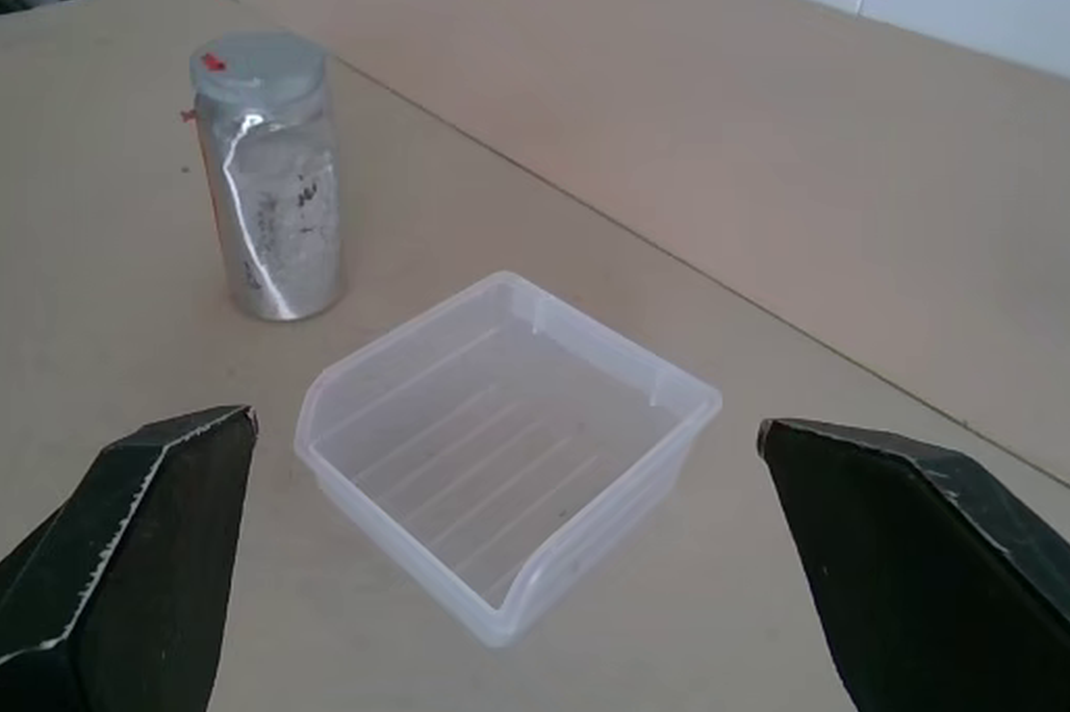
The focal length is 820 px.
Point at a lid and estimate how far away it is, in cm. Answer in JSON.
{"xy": [240, 69], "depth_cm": 31.0}
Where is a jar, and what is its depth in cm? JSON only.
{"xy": [263, 107], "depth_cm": 30.5}
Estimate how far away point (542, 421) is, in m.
0.33
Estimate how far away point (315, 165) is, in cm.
32.6
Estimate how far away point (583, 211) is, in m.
0.45
